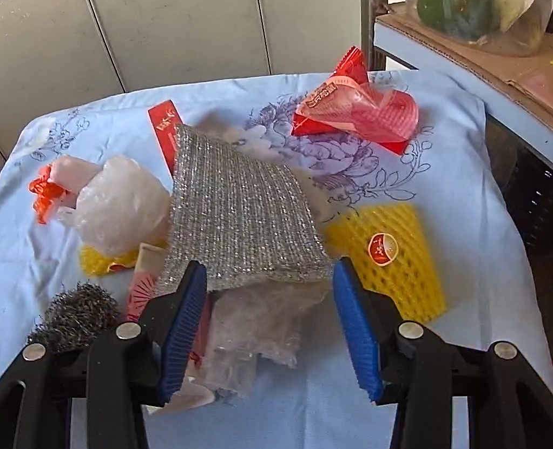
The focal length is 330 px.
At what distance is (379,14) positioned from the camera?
356 mm

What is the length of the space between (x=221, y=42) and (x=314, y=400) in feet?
2.67

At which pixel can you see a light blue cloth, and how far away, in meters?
(311, 447), 0.138 meters

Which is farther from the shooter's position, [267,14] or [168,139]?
[267,14]

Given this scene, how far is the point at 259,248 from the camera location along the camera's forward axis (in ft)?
0.53

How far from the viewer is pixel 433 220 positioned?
0.672 feet

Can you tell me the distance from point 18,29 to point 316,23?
78.5 centimetres

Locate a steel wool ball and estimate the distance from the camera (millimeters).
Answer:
(78, 314), 160 millimeters

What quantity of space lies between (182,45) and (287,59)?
30.8 cm

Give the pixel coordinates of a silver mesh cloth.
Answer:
(241, 219)

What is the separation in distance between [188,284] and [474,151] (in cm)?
23.1

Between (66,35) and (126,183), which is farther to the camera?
(66,35)

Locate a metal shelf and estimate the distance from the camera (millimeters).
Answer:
(451, 68), 287 millimeters

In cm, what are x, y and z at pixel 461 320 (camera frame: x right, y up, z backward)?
(10.3, -5.7, -16.2)

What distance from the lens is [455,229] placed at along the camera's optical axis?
7.68 inches

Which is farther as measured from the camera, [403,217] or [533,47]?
[533,47]

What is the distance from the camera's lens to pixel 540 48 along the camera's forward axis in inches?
10.59

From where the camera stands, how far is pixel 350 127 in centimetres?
22.5

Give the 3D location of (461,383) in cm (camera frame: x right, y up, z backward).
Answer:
(4.6, -4.2, -6.8)

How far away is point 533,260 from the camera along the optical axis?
52.0cm

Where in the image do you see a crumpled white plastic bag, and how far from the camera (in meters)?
(122,212), 0.179 meters

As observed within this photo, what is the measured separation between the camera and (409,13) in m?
0.32
